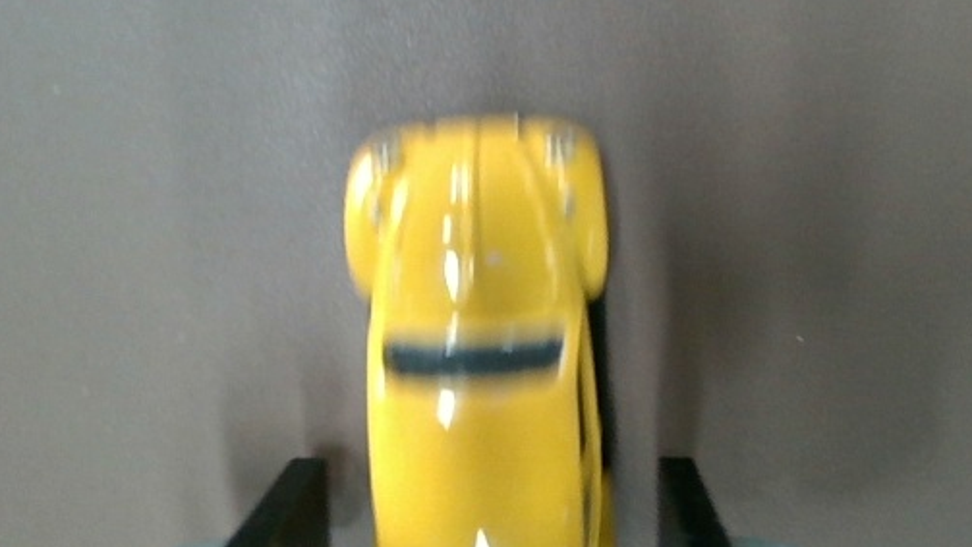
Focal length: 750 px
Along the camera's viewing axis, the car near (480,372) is 0.124 m out.
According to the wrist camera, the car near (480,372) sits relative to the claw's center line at 0.038 m up.
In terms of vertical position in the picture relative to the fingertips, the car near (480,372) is further up.
